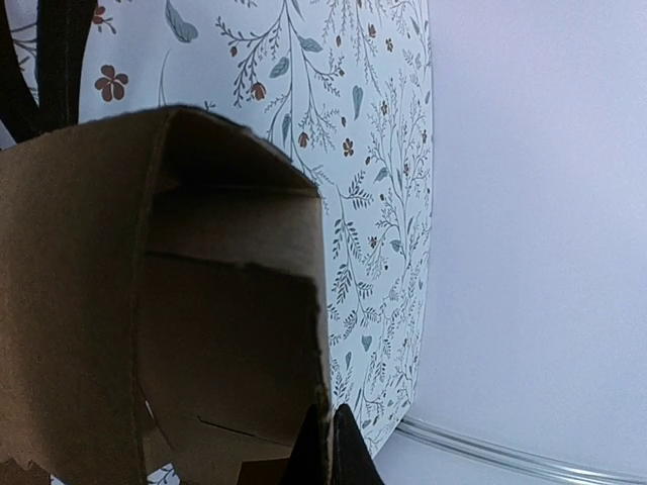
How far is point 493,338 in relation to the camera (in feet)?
1.609

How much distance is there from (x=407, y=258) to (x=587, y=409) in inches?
16.47

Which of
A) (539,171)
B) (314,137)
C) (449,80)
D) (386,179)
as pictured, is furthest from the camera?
(449,80)

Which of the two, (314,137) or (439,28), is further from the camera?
(439,28)

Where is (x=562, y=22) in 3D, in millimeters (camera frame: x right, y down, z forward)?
(306, -280, 309)

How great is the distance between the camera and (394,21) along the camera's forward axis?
32.5 centimetres

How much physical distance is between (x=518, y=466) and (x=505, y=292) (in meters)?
0.361

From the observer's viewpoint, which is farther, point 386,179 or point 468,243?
point 468,243

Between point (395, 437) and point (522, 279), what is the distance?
1.337 ft

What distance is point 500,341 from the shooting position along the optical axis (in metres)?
0.483

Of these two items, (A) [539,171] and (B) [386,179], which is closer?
(B) [386,179]

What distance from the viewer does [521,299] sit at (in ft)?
1.475

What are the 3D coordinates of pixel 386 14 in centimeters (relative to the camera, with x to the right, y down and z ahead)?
(6.5, -24.0, 30.9)

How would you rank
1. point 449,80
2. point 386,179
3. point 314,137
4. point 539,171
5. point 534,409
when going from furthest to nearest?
point 534,409 → point 449,80 → point 539,171 → point 386,179 → point 314,137

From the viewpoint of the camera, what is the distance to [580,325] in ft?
1.310

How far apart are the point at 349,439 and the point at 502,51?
1.580 feet

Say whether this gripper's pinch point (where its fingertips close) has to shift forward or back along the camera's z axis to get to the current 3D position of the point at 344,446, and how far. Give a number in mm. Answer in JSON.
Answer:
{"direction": "back", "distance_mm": 24}

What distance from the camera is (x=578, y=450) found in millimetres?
427

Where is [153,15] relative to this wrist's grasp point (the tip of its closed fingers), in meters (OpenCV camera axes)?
(-0.085, -0.163, 0.036)

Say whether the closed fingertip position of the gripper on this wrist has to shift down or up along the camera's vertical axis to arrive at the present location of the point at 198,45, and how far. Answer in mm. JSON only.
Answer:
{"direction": "up", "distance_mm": 156}

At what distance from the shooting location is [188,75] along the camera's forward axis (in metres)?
0.155

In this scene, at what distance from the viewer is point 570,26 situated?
0.997 feet

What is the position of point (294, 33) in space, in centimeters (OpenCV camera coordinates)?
(-2.1, -14.4, 21.1)

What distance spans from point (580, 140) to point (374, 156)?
284mm

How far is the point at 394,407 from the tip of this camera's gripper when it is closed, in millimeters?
503

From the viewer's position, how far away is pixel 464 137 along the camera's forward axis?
17.35 inches

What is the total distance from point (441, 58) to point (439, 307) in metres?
0.385
